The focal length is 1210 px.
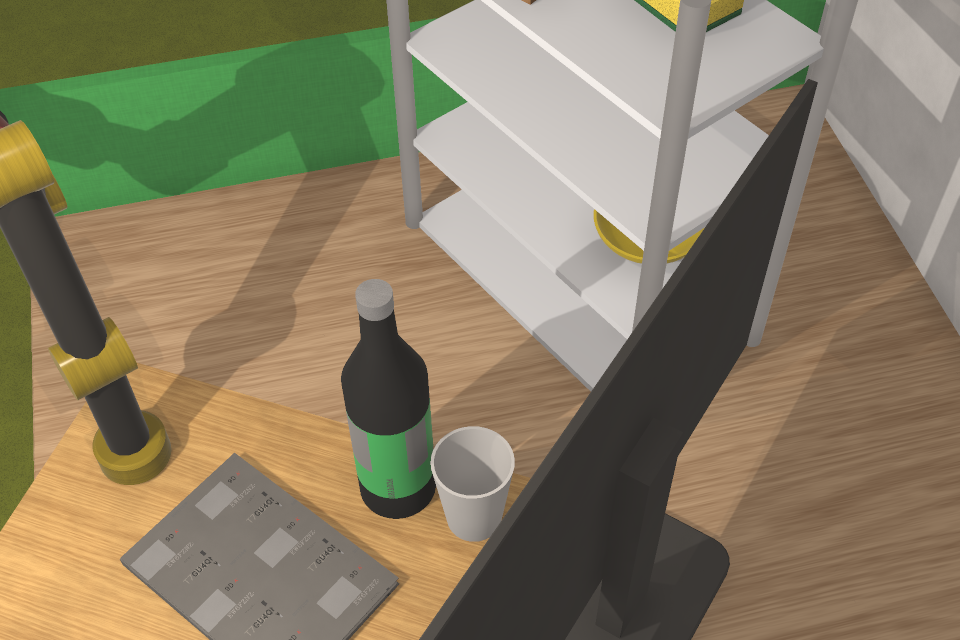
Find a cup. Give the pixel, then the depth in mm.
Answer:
(473,474), 1172 mm

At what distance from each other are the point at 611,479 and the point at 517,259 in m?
0.53

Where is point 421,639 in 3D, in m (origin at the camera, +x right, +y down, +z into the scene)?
(-0.032, 0.172, 0.652)

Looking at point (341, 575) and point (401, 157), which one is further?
point (401, 157)

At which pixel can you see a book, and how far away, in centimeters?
(257, 563), 113.9 centimeters

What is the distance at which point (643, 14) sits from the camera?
3.351 feet

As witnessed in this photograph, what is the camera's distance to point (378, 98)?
141.5 centimetres

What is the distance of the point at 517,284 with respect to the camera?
53.24 inches

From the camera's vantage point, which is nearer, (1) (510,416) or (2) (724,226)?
(2) (724,226)

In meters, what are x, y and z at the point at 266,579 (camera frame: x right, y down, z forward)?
(-0.199, 0.242, 1.129)

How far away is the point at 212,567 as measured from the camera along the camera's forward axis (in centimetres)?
113.7

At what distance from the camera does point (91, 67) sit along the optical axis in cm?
275.7

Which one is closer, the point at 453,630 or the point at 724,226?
the point at 453,630

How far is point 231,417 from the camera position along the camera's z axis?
125.7 cm

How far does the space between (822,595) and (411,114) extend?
2.078 feet

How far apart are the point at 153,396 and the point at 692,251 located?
0.68 metres

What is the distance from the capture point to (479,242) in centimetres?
139.2

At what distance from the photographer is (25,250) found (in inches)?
38.66

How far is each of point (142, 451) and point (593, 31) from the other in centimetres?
59.3
